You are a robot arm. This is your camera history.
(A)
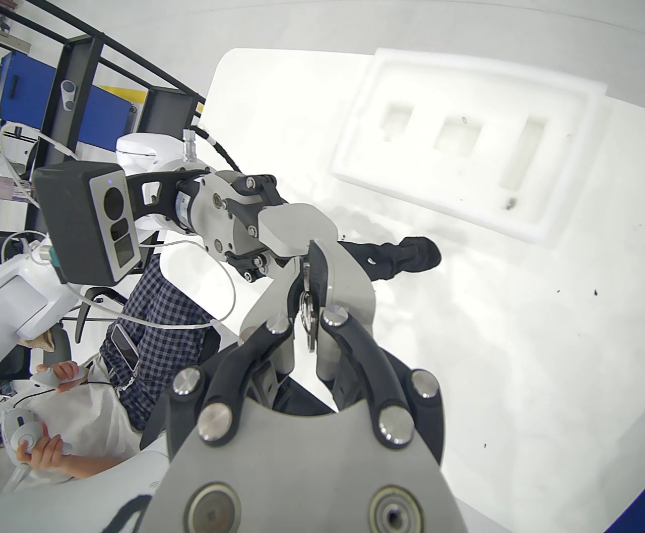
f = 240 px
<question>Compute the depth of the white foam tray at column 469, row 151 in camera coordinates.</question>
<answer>roughly 0.323 metres</answer>
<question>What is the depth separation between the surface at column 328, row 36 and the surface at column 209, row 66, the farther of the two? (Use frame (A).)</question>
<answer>roughly 0.306 metres</answer>
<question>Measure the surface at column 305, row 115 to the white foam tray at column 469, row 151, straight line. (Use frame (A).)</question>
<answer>roughly 0.301 metres</answer>
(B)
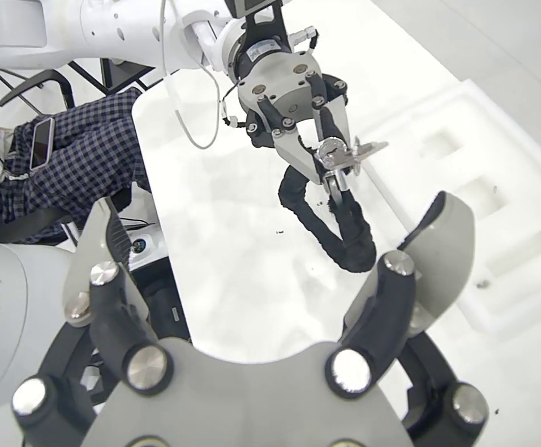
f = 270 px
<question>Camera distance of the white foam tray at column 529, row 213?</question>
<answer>roughly 0.352 metres</answer>
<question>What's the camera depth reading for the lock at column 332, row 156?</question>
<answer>roughly 0.183 metres</answer>
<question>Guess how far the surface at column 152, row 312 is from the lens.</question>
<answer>roughly 0.837 metres</answer>
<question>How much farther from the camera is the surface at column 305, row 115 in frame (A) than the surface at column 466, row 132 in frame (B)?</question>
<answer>0.073 metres</answer>
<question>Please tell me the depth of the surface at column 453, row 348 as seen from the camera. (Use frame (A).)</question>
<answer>roughly 0.351 metres</answer>
